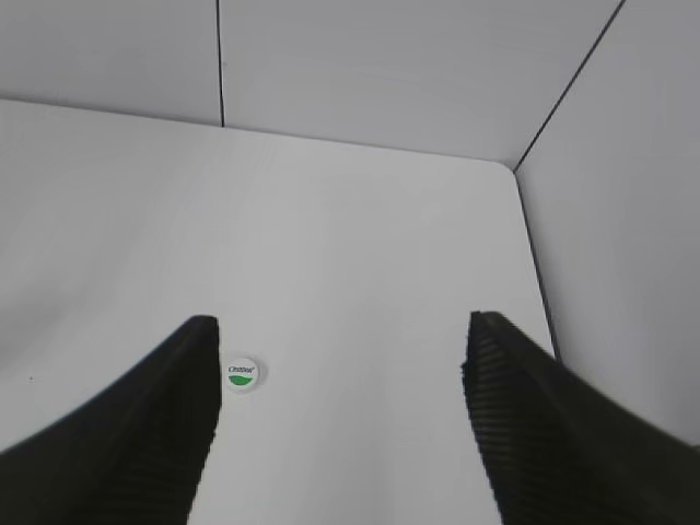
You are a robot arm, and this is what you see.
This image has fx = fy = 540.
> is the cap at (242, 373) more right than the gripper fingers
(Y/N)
N.
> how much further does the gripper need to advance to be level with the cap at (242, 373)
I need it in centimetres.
30.5 cm.
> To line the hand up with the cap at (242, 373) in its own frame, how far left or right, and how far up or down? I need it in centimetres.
Left by 9.2 cm, down by 24.2 cm.
